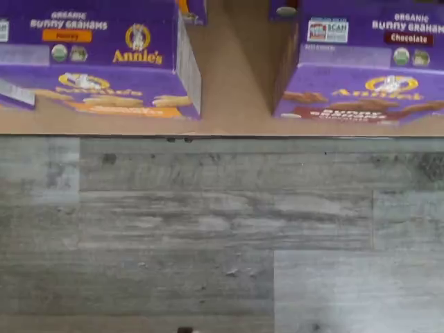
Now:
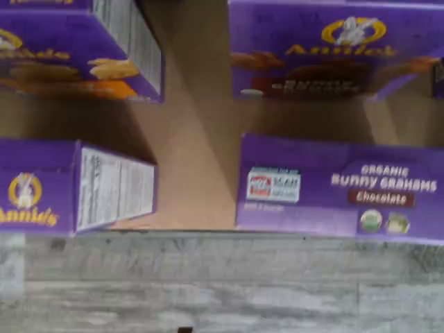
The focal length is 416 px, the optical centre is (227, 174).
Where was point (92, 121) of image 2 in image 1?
hidden
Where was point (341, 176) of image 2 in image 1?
[379, 22]
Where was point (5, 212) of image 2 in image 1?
[122, 54]
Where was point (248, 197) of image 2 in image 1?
[308, 40]
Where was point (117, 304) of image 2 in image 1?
[162, 211]
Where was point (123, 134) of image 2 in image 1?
hidden
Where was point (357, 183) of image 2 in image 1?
[391, 27]
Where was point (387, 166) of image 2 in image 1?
[413, 14]
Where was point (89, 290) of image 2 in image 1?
[137, 198]
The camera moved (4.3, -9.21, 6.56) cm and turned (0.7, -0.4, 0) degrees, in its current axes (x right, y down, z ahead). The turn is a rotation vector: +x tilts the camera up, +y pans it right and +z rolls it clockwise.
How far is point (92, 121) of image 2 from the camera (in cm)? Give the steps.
Match in image 1: hidden, so can't triangulate
Estimated depth ≈ 40.6 cm
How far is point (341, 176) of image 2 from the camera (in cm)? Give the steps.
Match in image 1: (379, 22)
Lens distortion: small
With the camera's turn undone = (379, 22) rotated by (-0.7, 0.4, 0) degrees = (382, 27)
Disparity in y = 27 − 176 = -149 px
Pixels from centre = 27 − 174 = -147 px
Depth = (focal length × move down − pixels from centre × move ahead) / disparity = (416 × (-9.21) − (-147) × 6.56) / (-149) = (-3831.36 − (-964.32)) / (-149) = -2867.04 / (-149) = 19.2 cm
